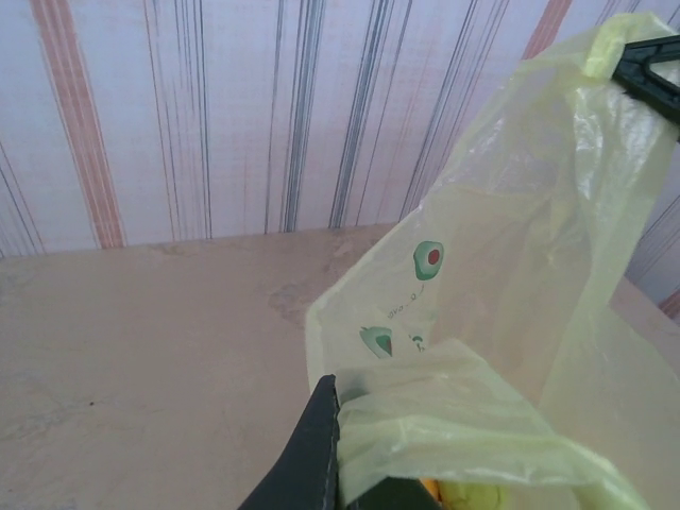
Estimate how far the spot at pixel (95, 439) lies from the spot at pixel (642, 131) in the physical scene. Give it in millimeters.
~519 millimeters
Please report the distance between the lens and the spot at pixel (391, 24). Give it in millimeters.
It's roughly 518 millimeters from the lens.
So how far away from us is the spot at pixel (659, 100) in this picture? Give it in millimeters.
It's about 197 millimeters away.
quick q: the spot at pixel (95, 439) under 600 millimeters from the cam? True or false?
True
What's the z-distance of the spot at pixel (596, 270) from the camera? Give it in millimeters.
The camera is 232 millimeters from the spot at pixel (596, 270).
